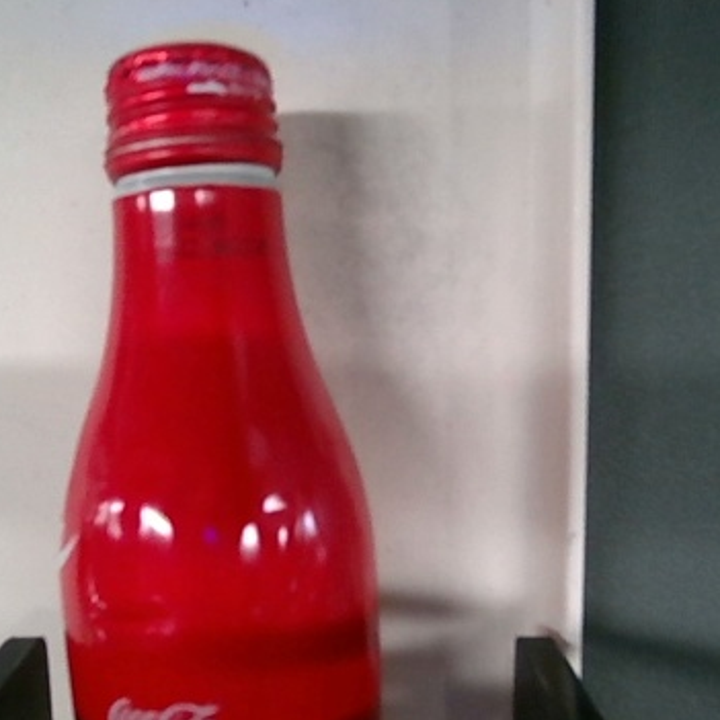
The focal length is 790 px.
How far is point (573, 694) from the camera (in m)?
0.116
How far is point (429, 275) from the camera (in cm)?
15.9
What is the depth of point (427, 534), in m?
0.162
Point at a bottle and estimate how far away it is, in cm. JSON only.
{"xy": [220, 585], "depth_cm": 11.7}
